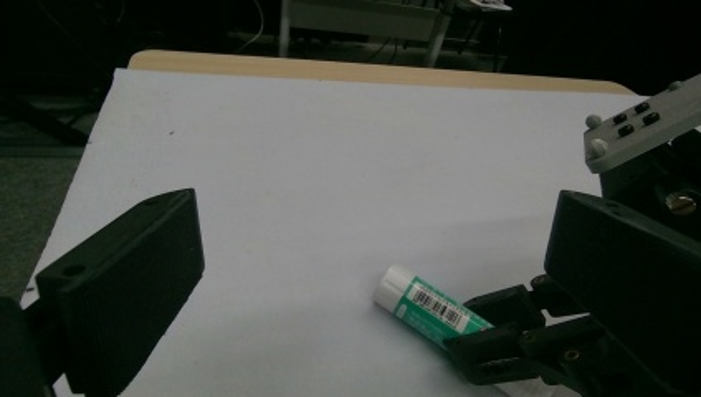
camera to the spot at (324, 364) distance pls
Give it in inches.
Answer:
7.2 in
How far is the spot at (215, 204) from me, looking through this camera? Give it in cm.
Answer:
24.6 cm
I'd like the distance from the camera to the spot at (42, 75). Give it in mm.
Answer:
1188 mm
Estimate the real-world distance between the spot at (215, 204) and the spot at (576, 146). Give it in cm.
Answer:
38.7 cm
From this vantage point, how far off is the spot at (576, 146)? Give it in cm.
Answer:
40.4 cm
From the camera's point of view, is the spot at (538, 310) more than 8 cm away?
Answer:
yes
